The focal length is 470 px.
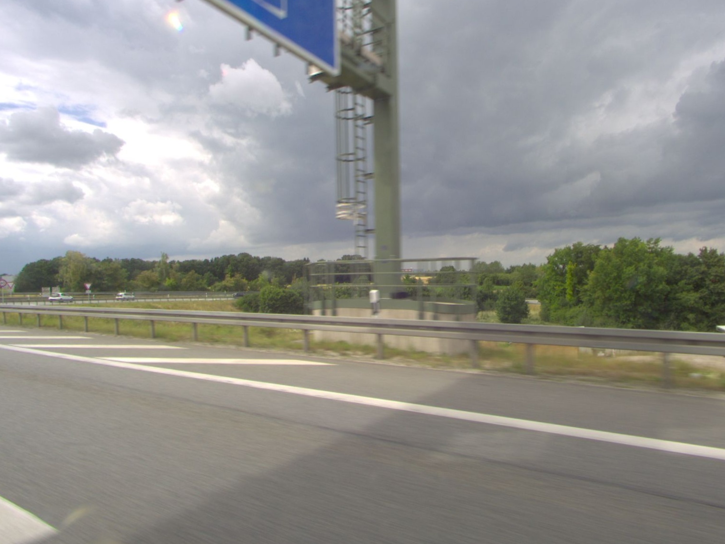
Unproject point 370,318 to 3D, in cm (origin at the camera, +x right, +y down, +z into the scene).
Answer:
(21, 112, 1161)

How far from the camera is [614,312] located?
76.3 meters

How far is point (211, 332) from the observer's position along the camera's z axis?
1573 centimetres

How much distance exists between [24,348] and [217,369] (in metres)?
6.14

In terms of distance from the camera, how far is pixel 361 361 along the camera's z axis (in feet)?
30.9

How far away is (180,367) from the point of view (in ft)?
27.9

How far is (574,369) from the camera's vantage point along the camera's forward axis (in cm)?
921

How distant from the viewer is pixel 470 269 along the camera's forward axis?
10831mm

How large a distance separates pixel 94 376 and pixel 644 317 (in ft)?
278

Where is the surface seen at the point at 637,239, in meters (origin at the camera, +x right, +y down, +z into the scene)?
(46.59, -5.22, 78.04)

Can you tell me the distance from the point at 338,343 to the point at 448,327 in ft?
13.1

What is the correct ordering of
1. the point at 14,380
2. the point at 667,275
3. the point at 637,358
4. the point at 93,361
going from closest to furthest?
the point at 14,380 < the point at 93,361 < the point at 637,358 < the point at 667,275

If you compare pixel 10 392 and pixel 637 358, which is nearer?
pixel 10 392

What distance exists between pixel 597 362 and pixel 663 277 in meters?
75.5

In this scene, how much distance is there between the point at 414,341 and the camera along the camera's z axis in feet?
35.9

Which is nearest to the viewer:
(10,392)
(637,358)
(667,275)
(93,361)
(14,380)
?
(10,392)

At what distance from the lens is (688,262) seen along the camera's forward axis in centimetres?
7665

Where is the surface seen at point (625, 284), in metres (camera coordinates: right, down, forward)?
(42.23, 1.85, 73.71)

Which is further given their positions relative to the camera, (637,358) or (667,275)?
(667,275)

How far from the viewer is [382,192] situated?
39.2 ft

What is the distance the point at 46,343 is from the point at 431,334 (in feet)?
32.5

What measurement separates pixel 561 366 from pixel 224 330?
10629mm

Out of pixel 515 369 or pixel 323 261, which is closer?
pixel 515 369
